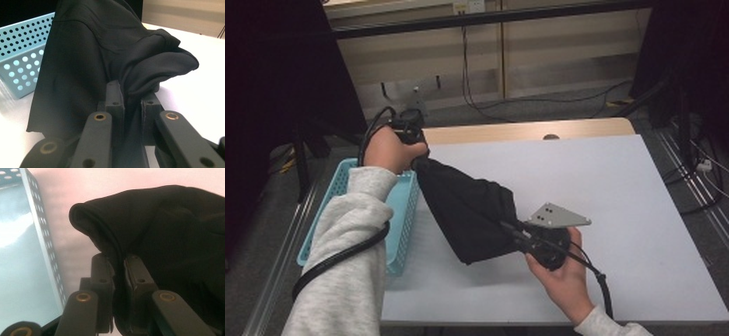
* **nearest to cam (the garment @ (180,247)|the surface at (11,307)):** the garment @ (180,247)
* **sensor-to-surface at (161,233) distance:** 0.18 metres
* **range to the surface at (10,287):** 0.25 metres
